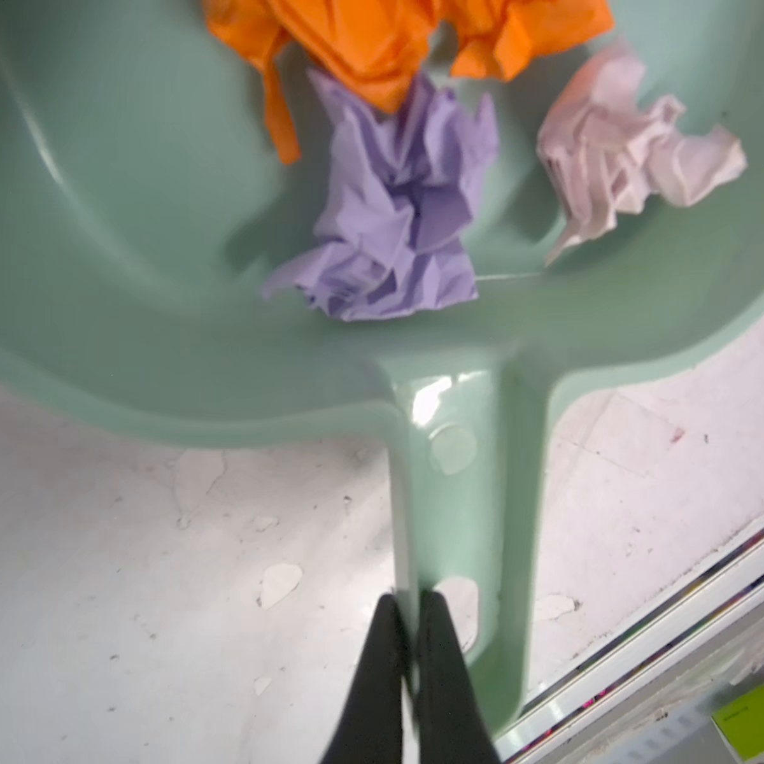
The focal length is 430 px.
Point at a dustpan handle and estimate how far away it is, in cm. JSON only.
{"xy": [469, 447], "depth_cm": 8.3}
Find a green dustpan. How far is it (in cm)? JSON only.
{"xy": [53, 186], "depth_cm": 7.0}
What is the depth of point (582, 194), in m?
0.078
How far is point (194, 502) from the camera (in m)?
0.109
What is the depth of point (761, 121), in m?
0.085
